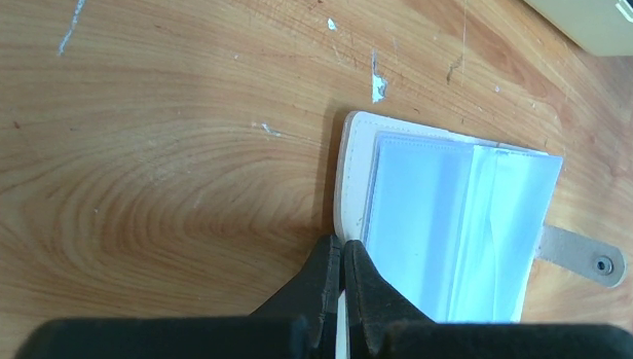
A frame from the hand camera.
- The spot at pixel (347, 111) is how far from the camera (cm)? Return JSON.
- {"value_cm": 15.1}
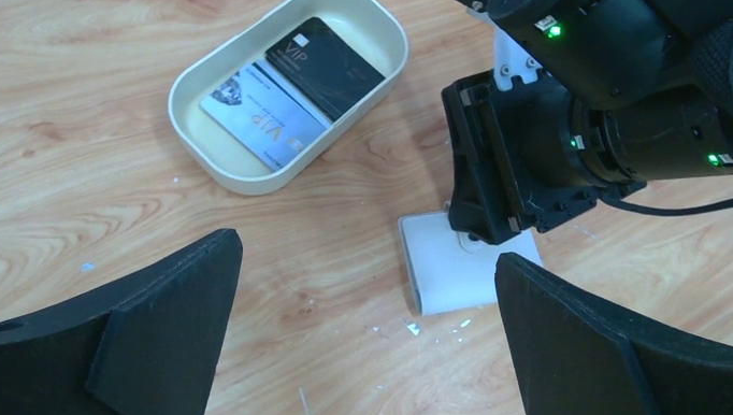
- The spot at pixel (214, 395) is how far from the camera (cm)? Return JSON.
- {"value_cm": 30.7}
